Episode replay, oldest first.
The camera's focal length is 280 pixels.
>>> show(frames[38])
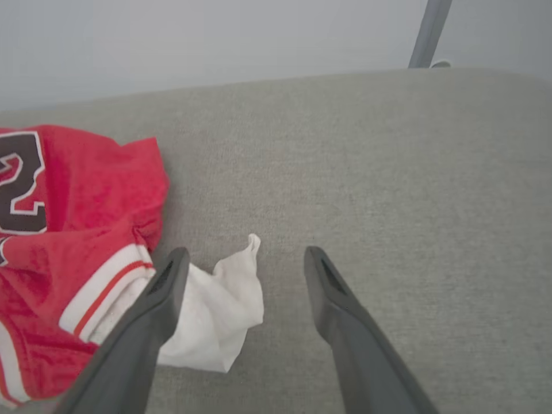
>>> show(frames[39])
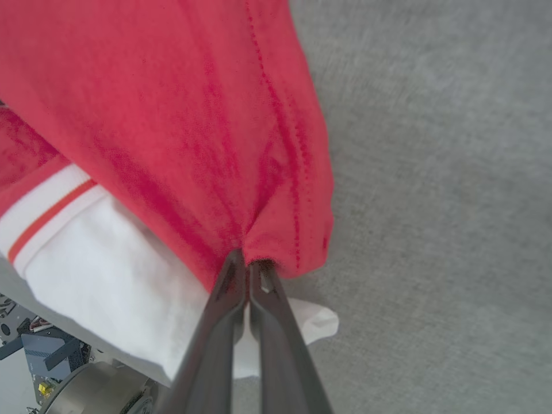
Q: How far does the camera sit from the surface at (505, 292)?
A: 0.117 m
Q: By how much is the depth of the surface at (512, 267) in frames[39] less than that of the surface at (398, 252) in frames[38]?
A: 0.085 m
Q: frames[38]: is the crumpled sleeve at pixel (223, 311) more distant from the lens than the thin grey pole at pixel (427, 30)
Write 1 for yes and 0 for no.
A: 0
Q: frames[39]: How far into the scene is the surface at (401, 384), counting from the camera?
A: 0.135 m
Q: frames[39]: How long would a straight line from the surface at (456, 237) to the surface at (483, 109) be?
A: 0.046 m
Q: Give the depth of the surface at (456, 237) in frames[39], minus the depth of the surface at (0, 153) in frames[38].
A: -0.060 m
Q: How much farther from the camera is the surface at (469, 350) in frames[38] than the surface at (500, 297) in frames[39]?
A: 0.050 m
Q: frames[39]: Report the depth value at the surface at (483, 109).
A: 0.103 m
